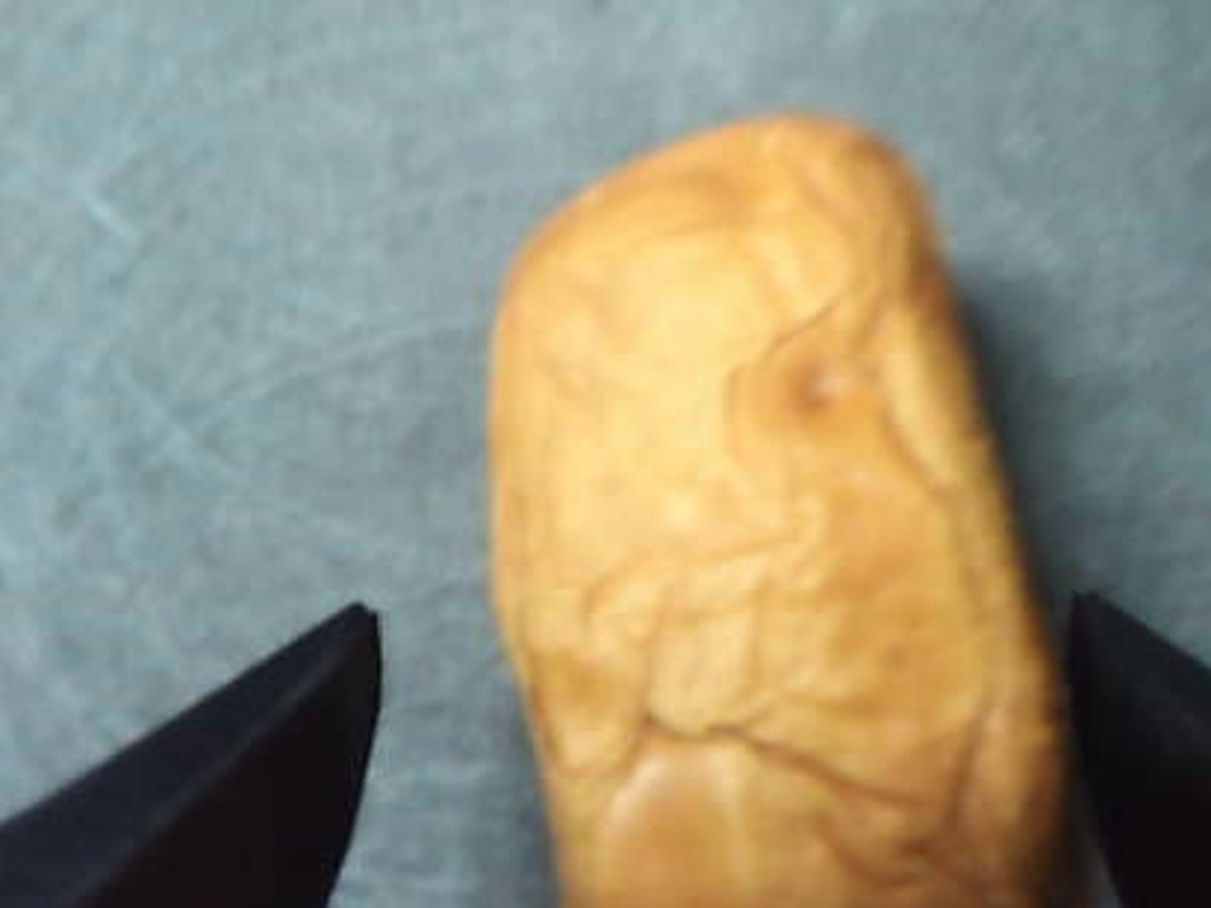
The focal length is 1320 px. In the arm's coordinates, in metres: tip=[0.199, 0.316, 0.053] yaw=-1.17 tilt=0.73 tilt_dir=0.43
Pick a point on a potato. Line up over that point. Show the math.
Potato: at (773, 599)
Where the gripper would land: (732, 644)
Offset right in the picture ~ 0.004 m
Offset up in the picture ~ 0.001 m
Picture right, in the arm's axes = (cos(yaw), sin(yaw)) = (cos(-1.17), sin(-1.17)) = (0.390, -0.921)
Picture up, in the arm's axes = (-sin(yaw), cos(yaw)) = (0.921, 0.390)
Move = offset right * picture right + offset up * picture up = 0.004 * (0.390, -0.921) + 0.001 * (0.921, 0.390) = (0.002, -0.003) m
Goal = tip + move = (0.199, 0.316) + (0.002, -0.003) = (0.201, 0.313) m
Length of the move = sqrt(0.002**2 + (-0.003)**2) = 0.004 m
Lined up already (within 0.02 m)? 0.004 < 0.02, so yes
